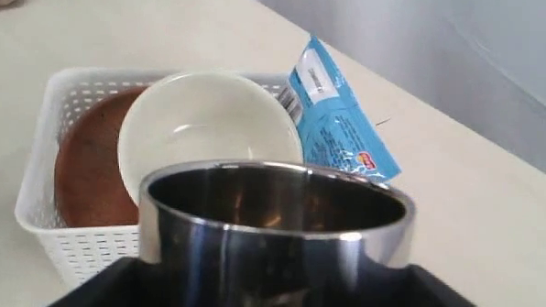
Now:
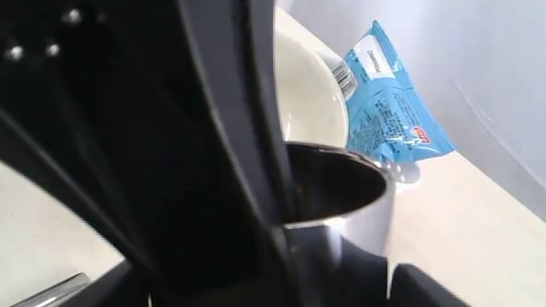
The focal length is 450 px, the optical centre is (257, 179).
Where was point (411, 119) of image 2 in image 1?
[356, 144]
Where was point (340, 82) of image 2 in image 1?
[288, 105]
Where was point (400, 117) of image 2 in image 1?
[344, 145]
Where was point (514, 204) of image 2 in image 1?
[507, 158]
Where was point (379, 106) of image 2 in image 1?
[324, 134]
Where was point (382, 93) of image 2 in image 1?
[325, 118]
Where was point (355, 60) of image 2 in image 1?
[298, 81]
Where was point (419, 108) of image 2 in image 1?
[363, 128]
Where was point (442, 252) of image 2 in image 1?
[430, 236]
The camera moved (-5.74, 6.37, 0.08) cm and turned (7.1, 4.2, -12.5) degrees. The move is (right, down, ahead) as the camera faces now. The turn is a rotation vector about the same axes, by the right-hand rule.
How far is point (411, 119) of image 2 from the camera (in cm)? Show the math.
Match in image 1: (356, 144)
Lens distortion: small
Corrected for the turn = (356, 144) rotated by (-7.1, -4.2, 12.5) degrees = (321, 218)
Disparity in y = 218 − 119 = 99 px
Pixels from centre = 218 − 179 = 39 px
Depth = (focal length × move down − pixels from centre × move ahead) ÷ disparity = (450 × 6.37 − 39 × 0.08) ÷ 99 = (2866.5 − 3.12) ÷ 99 = 2863.38 ÷ 99 = 28.9 cm
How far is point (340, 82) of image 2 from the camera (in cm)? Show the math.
Match in image 1: (288, 105)
Lens distortion: small
Corrected for the turn = (288, 105) rotated by (-7.1, -4.2, 12.5) degrees = (264, 166)
Disparity in y = 166 − 82 = 84 px
Pixels from centre = 166 − 179 = -13 px
Depth = (focal length × move down − pixels from centre × move ahead) ÷ disparity = (450 × 6.37 − (-13) × 0.08) ÷ 84 = (2866.5 − (-1.04)) ÷ 84 = 2867.54 ÷ 84 = 34.1 cm
